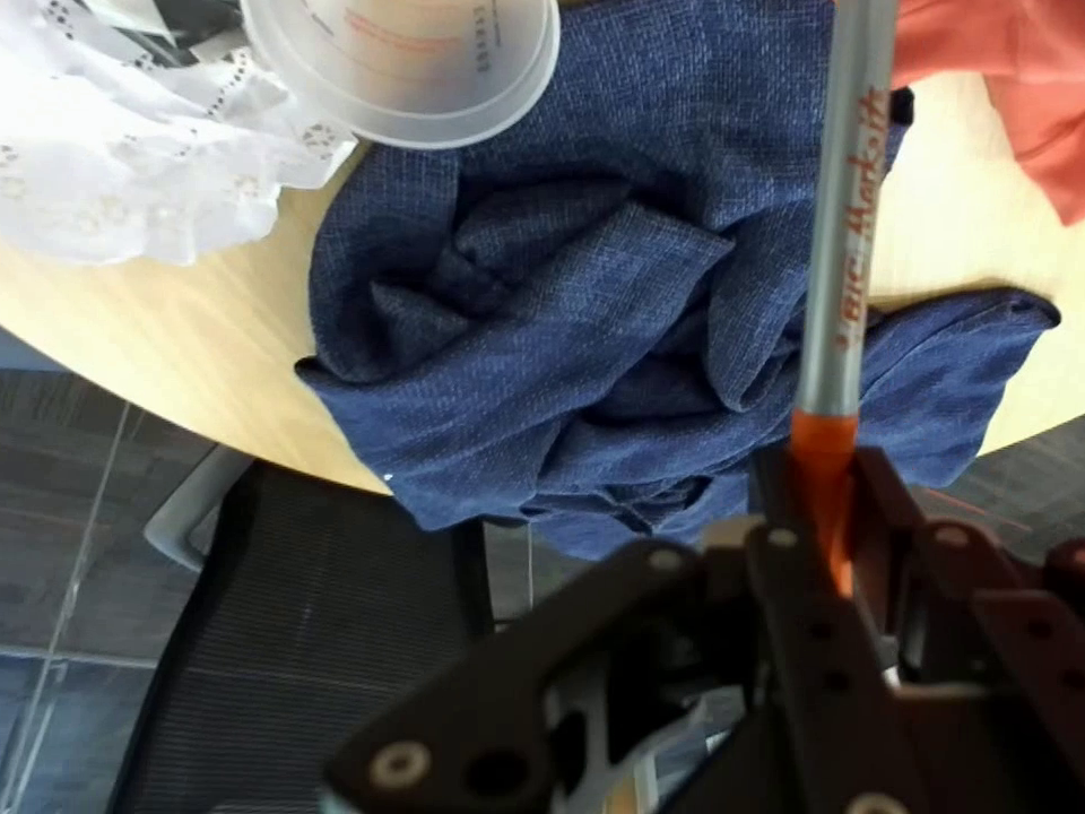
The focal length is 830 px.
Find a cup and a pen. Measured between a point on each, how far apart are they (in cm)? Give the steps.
Cup: at (411, 67), depth ≈ 29.6 cm
Pen: at (844, 239), depth ≈ 14.3 cm
Gap across the image ≈ 15.3 cm
Depth gap = 29.6 - 14.3 = 15.3 cm
Distance = sqrt(gap across the image^2 + depth gap^2) = sqrt(15.3^2 + 15.3^2) = 21.6 cm
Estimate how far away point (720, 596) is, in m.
0.122
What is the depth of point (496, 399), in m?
0.505
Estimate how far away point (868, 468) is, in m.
0.156
